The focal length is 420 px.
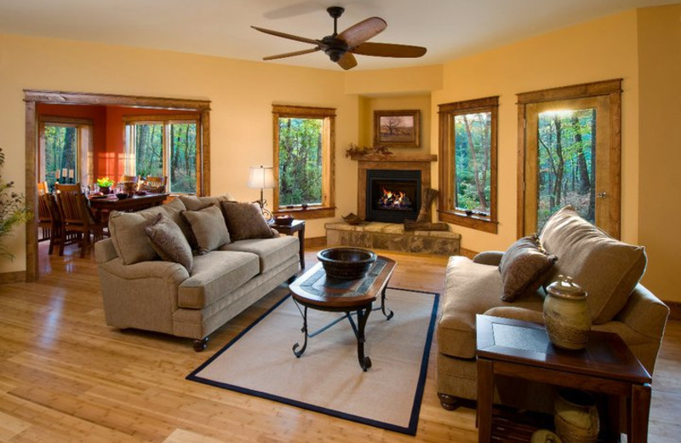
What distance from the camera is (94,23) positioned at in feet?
14.3

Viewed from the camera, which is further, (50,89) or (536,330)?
(50,89)

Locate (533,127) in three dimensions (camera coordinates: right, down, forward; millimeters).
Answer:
(2312, -1128, 5020)

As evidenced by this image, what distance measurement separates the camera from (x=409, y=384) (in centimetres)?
264

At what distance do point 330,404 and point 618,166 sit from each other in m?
3.65

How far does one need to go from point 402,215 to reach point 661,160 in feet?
12.1

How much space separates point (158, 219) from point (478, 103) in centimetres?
434

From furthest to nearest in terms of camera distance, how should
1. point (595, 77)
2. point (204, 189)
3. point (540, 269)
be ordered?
point (204, 189) → point (595, 77) → point (540, 269)

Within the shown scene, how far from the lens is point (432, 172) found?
6676 mm

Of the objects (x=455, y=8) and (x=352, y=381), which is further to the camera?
(x=455, y=8)

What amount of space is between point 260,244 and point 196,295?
1290mm

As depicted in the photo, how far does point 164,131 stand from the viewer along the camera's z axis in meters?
8.64

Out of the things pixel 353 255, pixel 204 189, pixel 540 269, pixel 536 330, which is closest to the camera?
pixel 536 330

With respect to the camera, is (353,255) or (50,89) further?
(50,89)

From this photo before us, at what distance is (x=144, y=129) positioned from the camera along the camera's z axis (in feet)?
29.2

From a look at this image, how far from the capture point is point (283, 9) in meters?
3.98

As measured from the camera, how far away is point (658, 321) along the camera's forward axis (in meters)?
1.99

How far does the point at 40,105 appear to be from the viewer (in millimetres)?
8000

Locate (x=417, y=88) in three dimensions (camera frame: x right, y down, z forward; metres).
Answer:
(1.18, -2.04, 6.40)

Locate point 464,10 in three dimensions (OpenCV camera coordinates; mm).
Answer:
(1193, -2029, 4031)

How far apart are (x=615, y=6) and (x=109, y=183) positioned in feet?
24.1

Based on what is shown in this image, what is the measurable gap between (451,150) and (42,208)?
6.44m

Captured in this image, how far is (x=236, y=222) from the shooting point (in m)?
4.56
